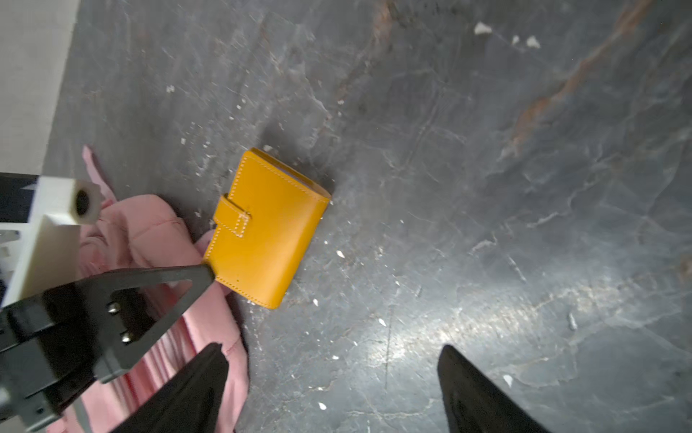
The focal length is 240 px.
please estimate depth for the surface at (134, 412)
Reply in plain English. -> Along the camera's viewing axis, the surface at (134, 412) is 6.3 centimeters out.
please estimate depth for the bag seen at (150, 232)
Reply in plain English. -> Along the camera's viewing axis, the bag seen at (150, 232) is 24.7 centimeters out.
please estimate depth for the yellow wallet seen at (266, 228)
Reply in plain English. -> Along the camera's viewing axis, the yellow wallet seen at (266, 228) is 18.5 centimeters out.
